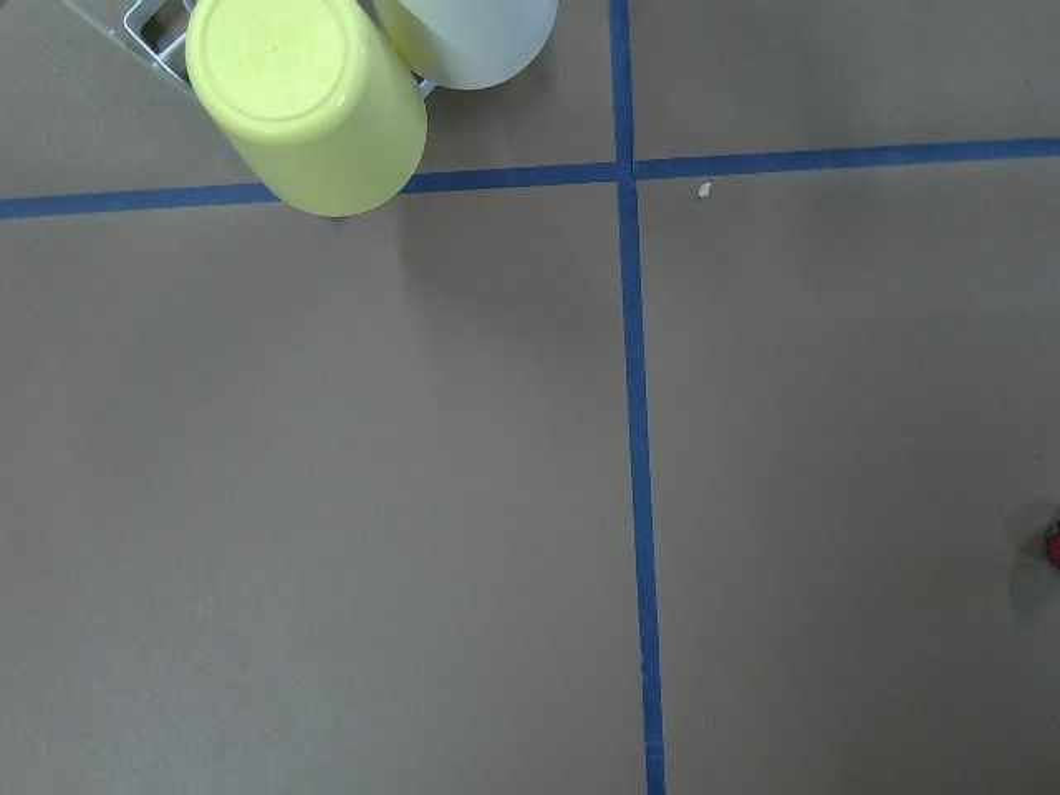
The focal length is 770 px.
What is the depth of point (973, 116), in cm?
38.6
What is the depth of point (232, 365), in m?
0.394
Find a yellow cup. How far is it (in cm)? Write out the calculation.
Location: (307, 90)
Edges: (234, 145), (380, 34)
Size in pixels = √((380 − 234)² + (145 − 34)²) = 183 px
Physical size ≈ 5.9 cm
Distance = focal length × physical size ÷ size in pixels = 770 × 5.9 ÷ 183 = 24.8 cm
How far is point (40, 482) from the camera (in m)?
0.398
